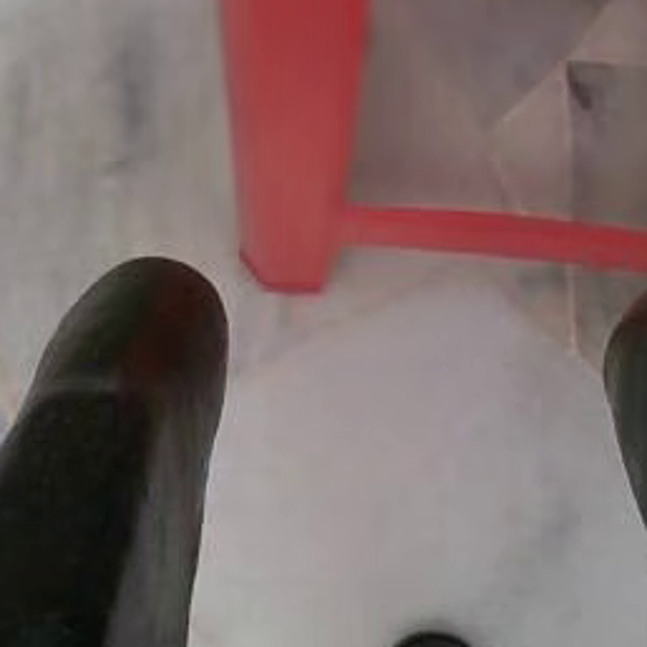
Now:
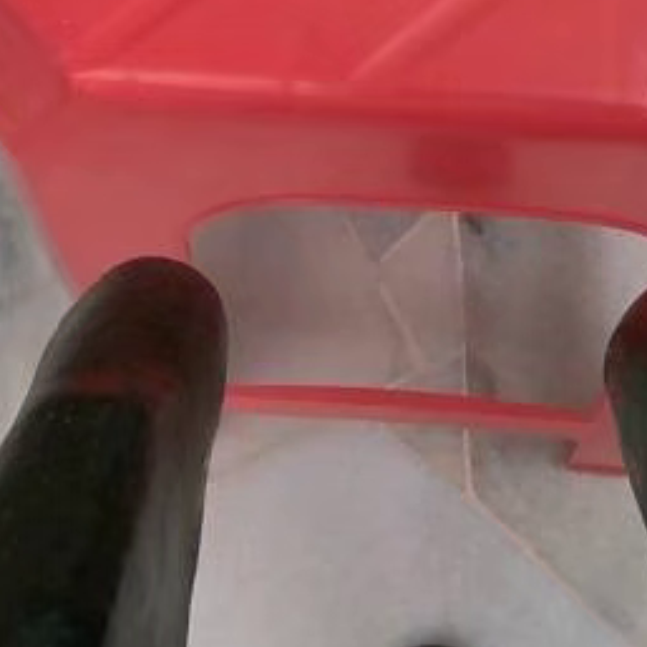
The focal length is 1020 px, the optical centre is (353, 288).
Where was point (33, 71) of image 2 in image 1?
out of view
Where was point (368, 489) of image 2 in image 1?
[475, 344]
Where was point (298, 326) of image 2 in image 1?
[409, 189]
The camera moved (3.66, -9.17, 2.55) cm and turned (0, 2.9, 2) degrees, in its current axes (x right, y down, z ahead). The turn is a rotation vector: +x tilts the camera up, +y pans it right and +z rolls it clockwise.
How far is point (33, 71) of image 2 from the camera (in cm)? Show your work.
In image 1: out of view, so can't triangulate
Depth ~ 23.4 cm
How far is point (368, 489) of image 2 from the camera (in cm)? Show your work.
In image 1: (475, 344)
Lens distortion: small
Corrected for the turn = (475, 344) rotated by (0, -2.9, -2) degrees = (425, 340)
Parallax in y = 340 - 489 = -149 px
Pixels from centre = 340 - 288 = 52 px
Depth = (focal length * move down - pixels from centre * move ahead) / parallax = (1020 * (-9.17) - 52 * 2.55) / (-149) = (-9353.4 - 132.6) / (-149) = -9486 / (-149) = 63.7 cm
